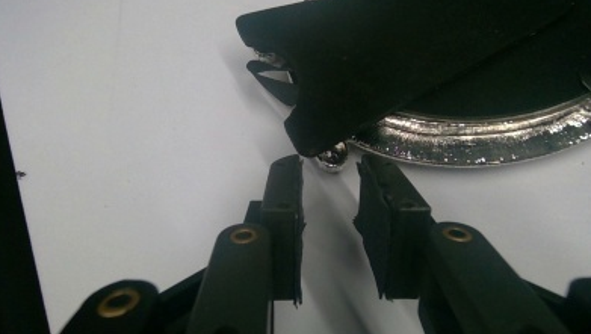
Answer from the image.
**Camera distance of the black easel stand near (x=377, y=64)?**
Approx. 11.5 cm

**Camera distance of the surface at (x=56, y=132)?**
Approx. 13.2 cm

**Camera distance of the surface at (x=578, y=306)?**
Approx. 5.2 cm

